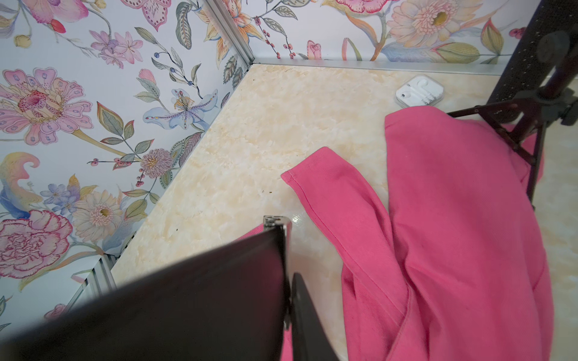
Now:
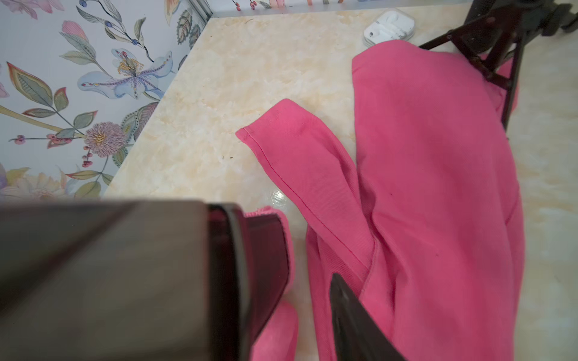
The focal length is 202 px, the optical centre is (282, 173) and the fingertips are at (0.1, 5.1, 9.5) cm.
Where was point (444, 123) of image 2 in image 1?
[473, 188]
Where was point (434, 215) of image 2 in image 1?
[464, 270]
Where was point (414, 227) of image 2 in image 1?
[445, 280]
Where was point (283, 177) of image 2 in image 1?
[322, 219]
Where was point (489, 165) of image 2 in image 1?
[516, 232]
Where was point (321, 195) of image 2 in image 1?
[358, 240]
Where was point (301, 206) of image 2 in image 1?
[339, 247]
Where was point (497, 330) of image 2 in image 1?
out of view
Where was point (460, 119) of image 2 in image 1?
[487, 186]
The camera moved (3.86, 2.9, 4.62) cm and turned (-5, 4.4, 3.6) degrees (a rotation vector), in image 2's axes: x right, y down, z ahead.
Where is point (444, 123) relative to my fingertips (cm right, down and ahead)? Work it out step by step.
Match in image 1: (473, 188)
Lens distortion: small, but non-square pixels can throw off triangulation
Depth ~ 20.6 cm
Right of the camera ~ 16.6 cm
Down from the camera ~ -4.7 cm
From the fingertips = (right, down, depth) - fingertips = (16.6, -4.7, 20.6) - (0.1, 5.1, 9.5) = (16.5, -9.8, 11.1) cm
Between the fingers? no
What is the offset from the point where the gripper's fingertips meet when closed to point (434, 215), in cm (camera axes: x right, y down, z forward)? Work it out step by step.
Match in image 1: (464, 270)
Lens distortion: small, but non-square pixels can throw off triangulation
Depth ~ 20.3 cm
Right of the camera ~ 15.3 cm
Down from the camera ~ 4.0 cm
From the fingertips = (right, down, depth) - fingertips = (15.3, 4.0, 20.3) - (0.1, 5.1, 9.5) = (15.2, -1.1, 10.8) cm
Between the fingers? no
